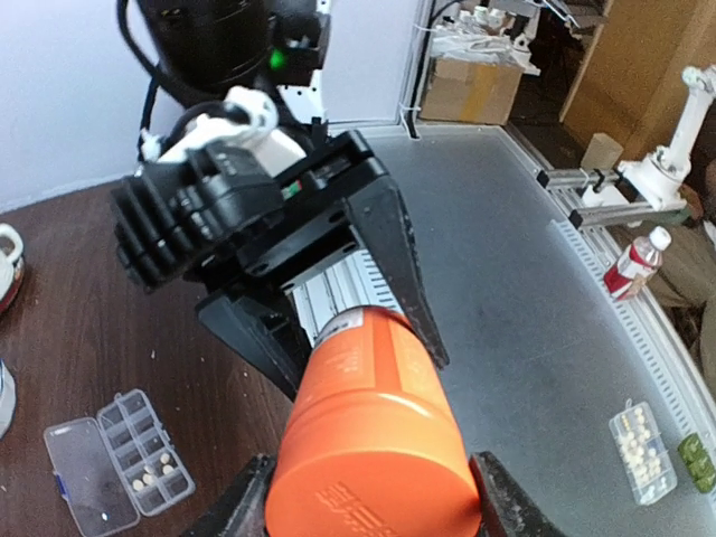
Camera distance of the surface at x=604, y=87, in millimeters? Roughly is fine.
2026 millimetres
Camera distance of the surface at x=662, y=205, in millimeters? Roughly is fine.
652 millimetres
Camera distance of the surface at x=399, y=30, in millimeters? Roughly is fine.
580 millimetres
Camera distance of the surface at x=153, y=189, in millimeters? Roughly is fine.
68 millimetres
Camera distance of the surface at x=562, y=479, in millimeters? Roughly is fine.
349 millimetres
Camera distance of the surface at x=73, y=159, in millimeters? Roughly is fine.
554 millimetres
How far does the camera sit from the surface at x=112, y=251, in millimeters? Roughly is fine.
470 millimetres
